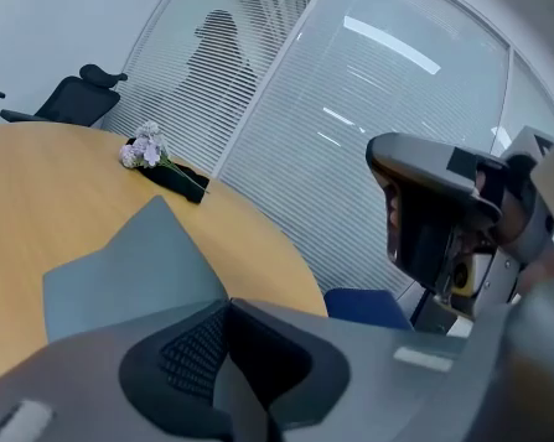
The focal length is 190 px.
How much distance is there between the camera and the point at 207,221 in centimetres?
44.4

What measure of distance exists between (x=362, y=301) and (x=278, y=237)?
1.282 ft

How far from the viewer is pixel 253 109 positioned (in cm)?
79.0

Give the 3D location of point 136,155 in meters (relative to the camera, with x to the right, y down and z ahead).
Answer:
(-0.364, -0.176, 0.382)

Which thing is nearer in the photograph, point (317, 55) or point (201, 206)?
point (201, 206)

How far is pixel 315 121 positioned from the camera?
2.557 feet

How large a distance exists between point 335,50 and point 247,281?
102.8 cm

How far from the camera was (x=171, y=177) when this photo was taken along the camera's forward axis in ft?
1.527

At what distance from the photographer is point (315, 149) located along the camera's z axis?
2.639ft

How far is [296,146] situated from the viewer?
2.664 ft

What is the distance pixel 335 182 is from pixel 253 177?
371mm

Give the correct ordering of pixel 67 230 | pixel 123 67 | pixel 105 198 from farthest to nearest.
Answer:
1. pixel 123 67
2. pixel 105 198
3. pixel 67 230

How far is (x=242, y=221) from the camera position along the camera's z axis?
1.957 feet

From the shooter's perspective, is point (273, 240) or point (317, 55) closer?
point (273, 240)

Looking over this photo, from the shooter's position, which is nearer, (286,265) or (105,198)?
(105,198)

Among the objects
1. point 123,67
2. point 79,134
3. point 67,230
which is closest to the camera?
point 67,230

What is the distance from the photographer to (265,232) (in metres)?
0.644

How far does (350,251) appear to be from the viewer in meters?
0.864

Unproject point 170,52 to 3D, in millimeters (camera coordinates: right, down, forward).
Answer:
(-595, -1061, 760)

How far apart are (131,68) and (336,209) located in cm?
162.1

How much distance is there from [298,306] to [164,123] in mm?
1128

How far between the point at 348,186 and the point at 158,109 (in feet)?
3.725

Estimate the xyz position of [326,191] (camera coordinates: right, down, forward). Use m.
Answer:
(0.221, -0.129, 0.833)
